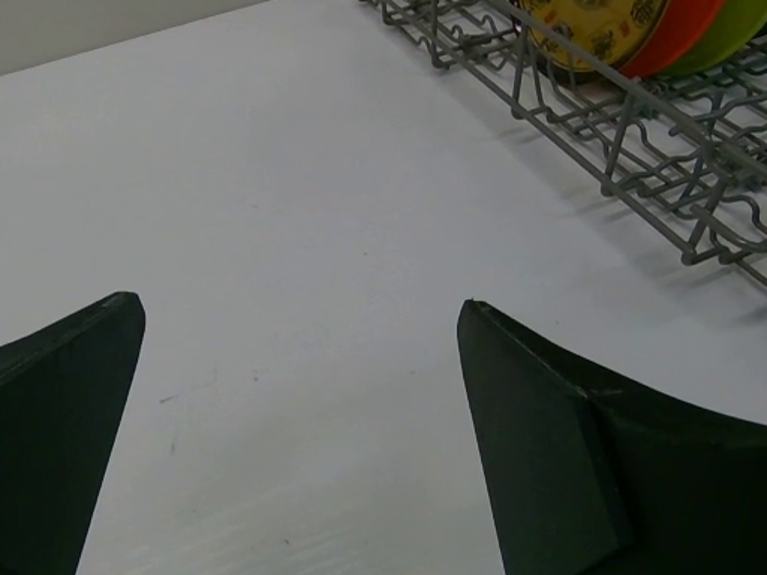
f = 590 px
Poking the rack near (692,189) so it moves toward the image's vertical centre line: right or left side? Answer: right
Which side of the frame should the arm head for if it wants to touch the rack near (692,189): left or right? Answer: right
